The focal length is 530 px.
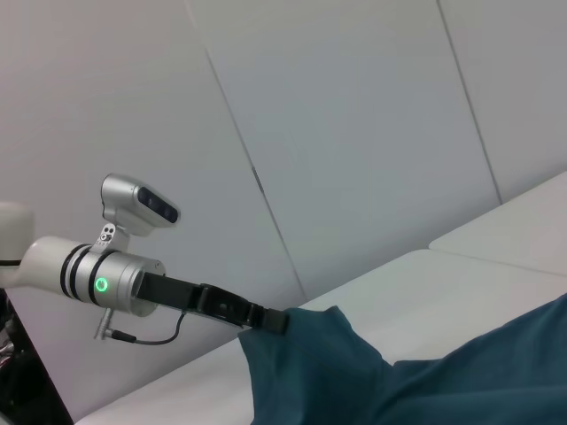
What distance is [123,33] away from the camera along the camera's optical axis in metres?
0.823

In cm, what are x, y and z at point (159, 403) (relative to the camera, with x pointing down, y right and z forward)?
(26.3, -18.1, 75.7)

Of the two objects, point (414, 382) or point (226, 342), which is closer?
point (414, 382)

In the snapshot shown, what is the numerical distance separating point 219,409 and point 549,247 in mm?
456

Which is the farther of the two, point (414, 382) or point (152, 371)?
point (152, 371)

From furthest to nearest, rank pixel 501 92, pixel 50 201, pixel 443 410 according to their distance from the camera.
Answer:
pixel 501 92 → pixel 50 201 → pixel 443 410

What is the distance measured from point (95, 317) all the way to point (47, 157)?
26.2cm

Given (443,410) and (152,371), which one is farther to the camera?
(152,371)

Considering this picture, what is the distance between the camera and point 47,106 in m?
0.812

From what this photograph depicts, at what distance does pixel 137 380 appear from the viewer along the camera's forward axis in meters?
0.884

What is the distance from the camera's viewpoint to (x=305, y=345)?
492mm

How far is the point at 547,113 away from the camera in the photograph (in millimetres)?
1000

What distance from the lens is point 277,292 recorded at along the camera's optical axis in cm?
93.6

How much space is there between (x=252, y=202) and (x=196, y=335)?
244 mm

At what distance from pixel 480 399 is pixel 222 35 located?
2.159ft

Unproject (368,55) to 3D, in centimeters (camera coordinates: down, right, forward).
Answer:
(-27.2, 13.6, 91.4)

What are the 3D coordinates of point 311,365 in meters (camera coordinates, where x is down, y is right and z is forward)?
(0.136, 0.021, 0.489)

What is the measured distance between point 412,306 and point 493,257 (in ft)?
0.453

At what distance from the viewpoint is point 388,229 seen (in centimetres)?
96.6

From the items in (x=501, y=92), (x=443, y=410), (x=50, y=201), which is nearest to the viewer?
(x=443, y=410)

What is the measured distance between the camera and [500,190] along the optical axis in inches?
39.54

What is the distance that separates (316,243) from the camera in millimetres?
941

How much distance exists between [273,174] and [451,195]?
33.3cm
